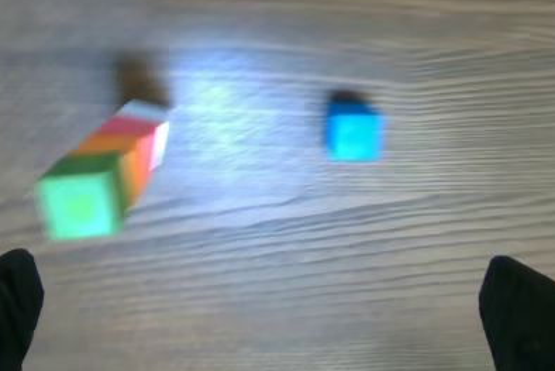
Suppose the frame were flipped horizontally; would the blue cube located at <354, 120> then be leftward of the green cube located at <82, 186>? Yes
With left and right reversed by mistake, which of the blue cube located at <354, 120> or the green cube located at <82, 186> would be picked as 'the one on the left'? The blue cube
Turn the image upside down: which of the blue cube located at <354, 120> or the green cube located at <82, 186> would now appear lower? The blue cube
